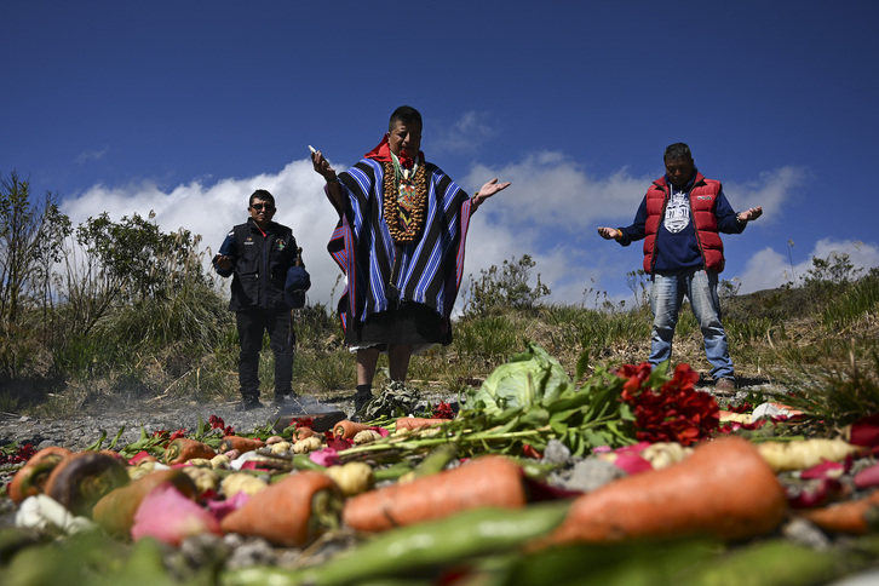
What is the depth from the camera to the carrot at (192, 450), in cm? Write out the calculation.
Opposite edges: (164, 460), (215, 451)
Actual size across the line of sight ≈ 19.1 cm
Apparent size = √((215 - 164)² + (460 - 451)²) = 52 px
Focal length ≈ 580 px
Depth = focal length × actual size / apparent size = 580 × 19.1 / 52 = 213.0 cm
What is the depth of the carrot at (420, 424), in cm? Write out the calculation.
Opposite edges: (395, 424), (451, 420)
Actual size across the line of sight ≈ 23.9 cm
Apparent size = √((451 - 395)² + (424 - 420)²) = 56 px
Depth = focal length × actual size / apparent size = 580 × 23.9 / 56 = 247.5 cm
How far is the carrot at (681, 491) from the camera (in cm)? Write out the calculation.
Opposite edges: (567, 513), (786, 507)
Actual size across the line of sight ≈ 34.6 cm
Apparent size = √((786 - 567)² + (513 - 507)²) = 219 px
Depth = focal length × actual size / apparent size = 580 × 34.6 / 219 = 91.6 cm
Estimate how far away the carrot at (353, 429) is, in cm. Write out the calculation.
Opposite edges: (333, 426), (369, 429)
Actual size across the line of sight ≈ 15.9 cm
Apparent size = √((369 - 333)² + (429 - 426)²) = 36 px
Depth = focal length × actual size / apparent size = 580 × 15.9 / 36 = 256.2 cm
